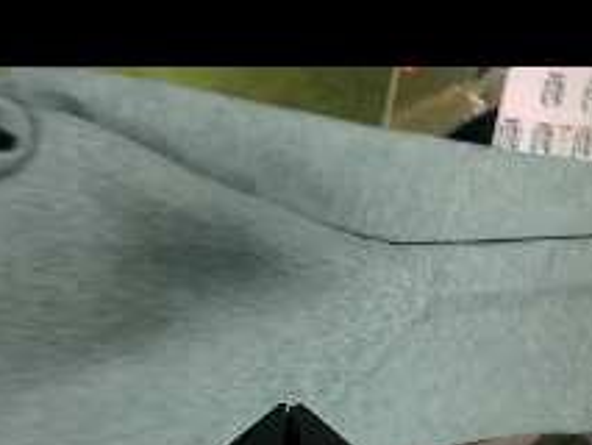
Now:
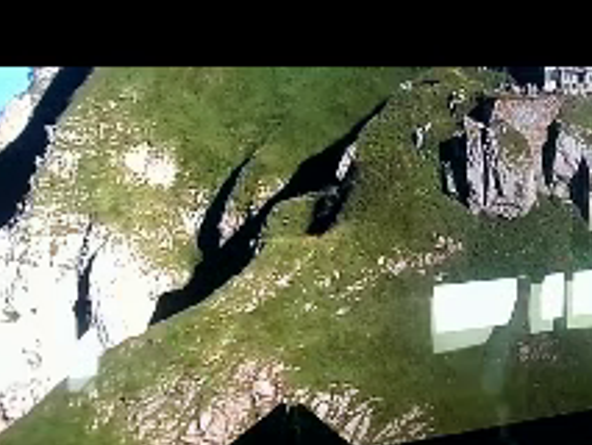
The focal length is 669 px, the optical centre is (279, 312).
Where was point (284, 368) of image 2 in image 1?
out of view
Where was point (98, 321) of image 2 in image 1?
out of view
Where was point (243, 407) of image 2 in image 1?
out of view
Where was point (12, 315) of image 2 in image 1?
out of view
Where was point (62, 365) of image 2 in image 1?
out of view
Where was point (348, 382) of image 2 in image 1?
out of view
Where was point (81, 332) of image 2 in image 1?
out of view
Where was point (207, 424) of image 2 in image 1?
out of view
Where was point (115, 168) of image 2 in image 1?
out of view
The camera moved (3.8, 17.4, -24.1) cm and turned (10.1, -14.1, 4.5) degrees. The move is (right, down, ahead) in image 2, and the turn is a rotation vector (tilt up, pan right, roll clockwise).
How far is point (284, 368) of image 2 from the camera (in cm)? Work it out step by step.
In image 1: out of view, so can't triangulate
Depth by eye ≈ 53.1 cm
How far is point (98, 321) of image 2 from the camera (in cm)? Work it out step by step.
In image 1: out of view, so can't triangulate
Depth by eye ≈ 48.2 cm
